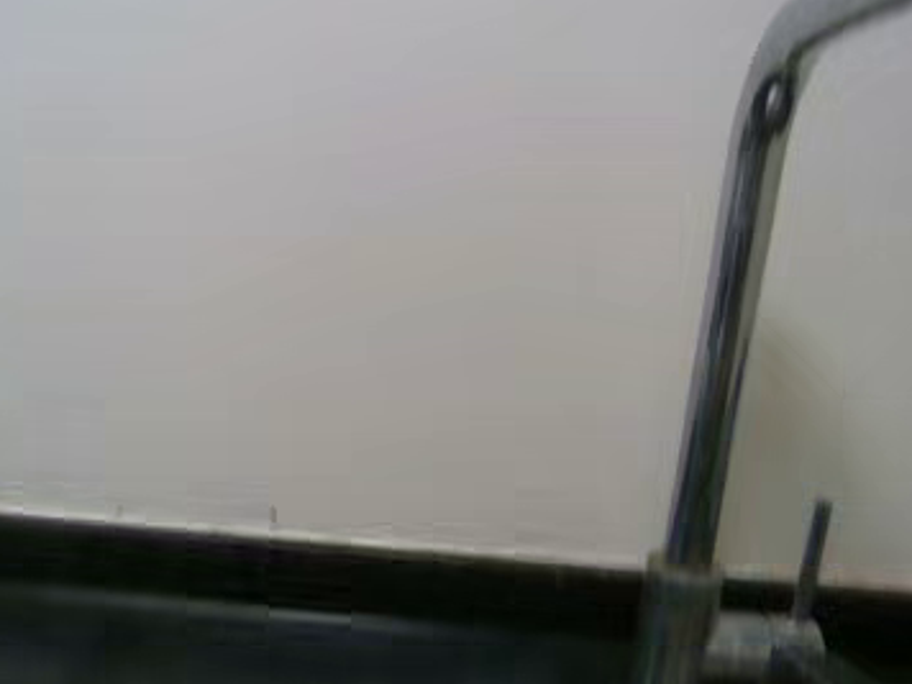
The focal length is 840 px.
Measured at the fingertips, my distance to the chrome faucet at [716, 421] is 33.5 centimeters.
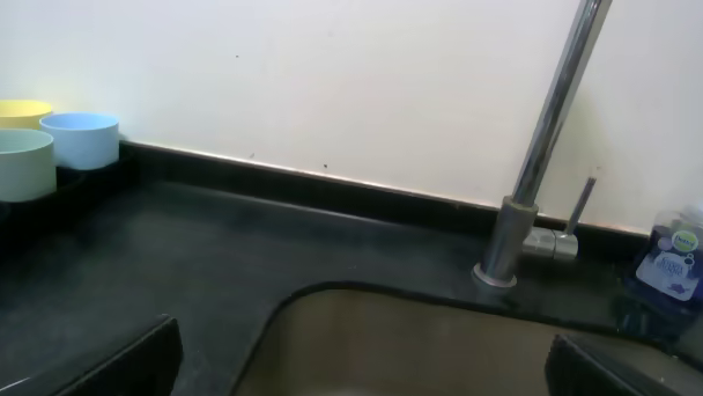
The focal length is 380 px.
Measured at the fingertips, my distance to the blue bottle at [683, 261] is 44.3 centimeters.
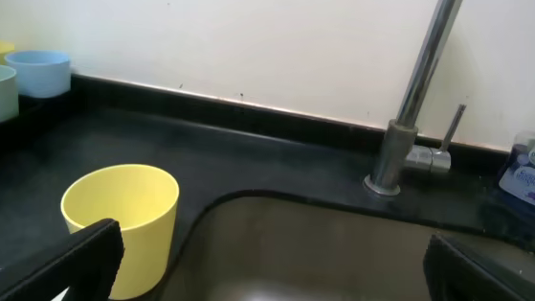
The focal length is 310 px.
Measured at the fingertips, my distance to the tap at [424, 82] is 32.5 centimeters.
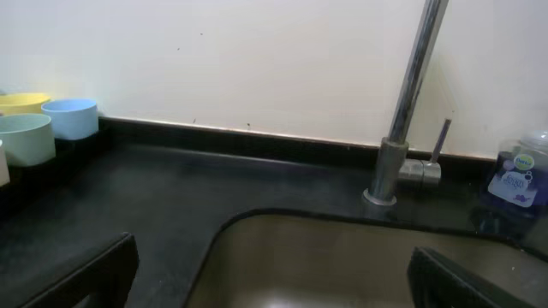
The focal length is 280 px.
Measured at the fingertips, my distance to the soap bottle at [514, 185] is 44.8 centimeters.
